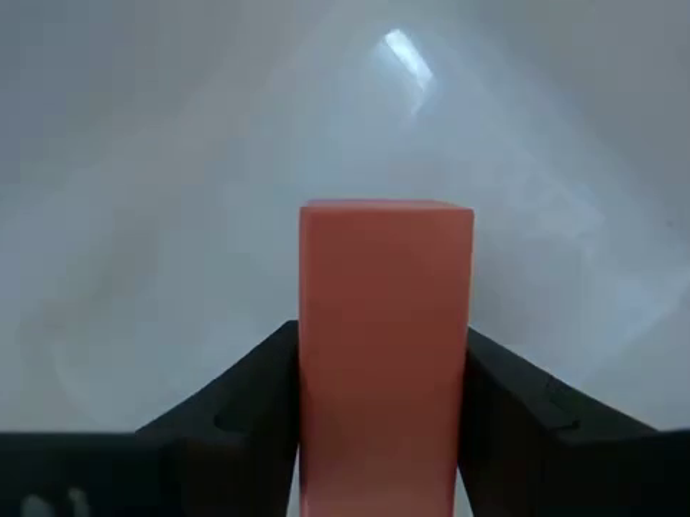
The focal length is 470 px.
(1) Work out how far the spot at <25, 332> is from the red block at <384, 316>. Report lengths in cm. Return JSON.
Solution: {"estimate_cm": 13.9}
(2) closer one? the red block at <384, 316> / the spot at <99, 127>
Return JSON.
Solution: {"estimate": "red block at <384, 316>"}
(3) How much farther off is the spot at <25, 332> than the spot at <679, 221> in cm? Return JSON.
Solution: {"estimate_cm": 2.6}
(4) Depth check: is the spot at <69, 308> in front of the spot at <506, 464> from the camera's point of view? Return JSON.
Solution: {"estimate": false}
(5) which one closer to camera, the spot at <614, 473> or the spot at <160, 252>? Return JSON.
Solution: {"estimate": "spot at <614, 473>"}
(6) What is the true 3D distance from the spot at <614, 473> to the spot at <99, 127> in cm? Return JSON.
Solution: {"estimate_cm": 15.2}
